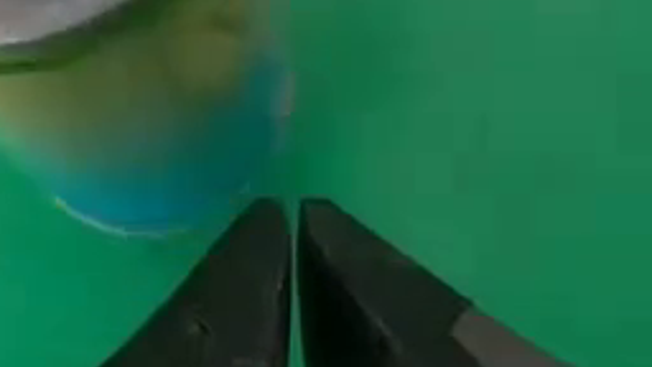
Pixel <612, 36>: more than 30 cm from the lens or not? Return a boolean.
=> false
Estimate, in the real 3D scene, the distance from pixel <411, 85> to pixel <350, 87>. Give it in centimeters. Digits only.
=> 1.6
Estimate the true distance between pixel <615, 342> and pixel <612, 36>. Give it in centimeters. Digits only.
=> 7.7
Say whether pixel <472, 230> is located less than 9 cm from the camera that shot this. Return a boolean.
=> false
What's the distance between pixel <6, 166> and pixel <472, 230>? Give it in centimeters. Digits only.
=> 12.9
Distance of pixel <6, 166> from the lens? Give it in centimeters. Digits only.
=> 22.7
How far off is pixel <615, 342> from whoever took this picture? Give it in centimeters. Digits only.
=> 20.7
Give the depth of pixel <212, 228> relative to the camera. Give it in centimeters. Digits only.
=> 22.0
